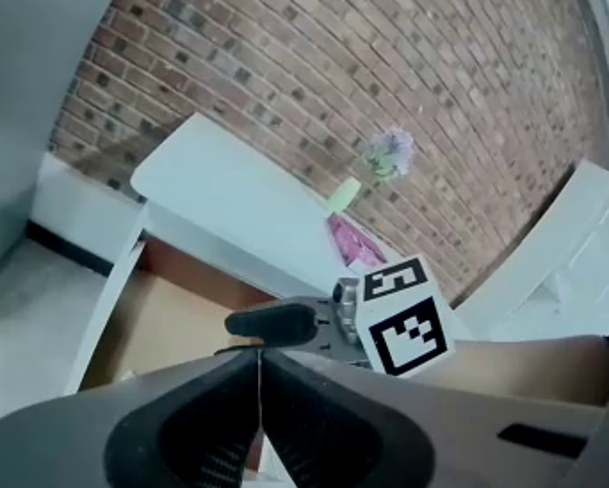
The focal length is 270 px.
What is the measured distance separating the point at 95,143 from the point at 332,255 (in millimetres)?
872

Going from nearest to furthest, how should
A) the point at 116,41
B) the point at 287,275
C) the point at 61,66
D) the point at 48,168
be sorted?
the point at 287,275 → the point at 61,66 → the point at 116,41 → the point at 48,168

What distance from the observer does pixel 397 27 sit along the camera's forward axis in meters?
0.789

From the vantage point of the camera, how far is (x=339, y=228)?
0.698 m

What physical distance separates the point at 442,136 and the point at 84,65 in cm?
141.0

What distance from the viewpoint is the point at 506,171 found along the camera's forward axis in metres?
1.300

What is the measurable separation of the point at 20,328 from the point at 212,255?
2.516ft

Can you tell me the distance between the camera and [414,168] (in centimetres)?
113.1

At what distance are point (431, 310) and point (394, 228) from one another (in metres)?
1.153

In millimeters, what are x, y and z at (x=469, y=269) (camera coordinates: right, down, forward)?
(1070, 178, 1653)

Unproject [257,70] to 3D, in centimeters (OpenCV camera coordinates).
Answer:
(-14.0, -56.7, 75.9)

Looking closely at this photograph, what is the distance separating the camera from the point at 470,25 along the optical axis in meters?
0.836

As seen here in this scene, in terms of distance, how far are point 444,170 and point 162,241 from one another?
1.240 m

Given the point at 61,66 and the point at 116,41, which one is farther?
the point at 116,41

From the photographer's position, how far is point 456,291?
174.6 cm

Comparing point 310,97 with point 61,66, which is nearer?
point 61,66

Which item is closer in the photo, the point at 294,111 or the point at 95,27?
the point at 95,27

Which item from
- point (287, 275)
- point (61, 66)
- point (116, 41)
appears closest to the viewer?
point (287, 275)

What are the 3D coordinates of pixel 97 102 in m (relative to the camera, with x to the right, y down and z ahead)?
(-0.676, -0.467, 0.650)

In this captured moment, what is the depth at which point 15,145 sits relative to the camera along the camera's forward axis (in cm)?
43.7

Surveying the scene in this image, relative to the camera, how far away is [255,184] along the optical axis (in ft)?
1.903

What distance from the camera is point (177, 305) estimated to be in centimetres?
46.4

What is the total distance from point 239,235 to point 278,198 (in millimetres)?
305
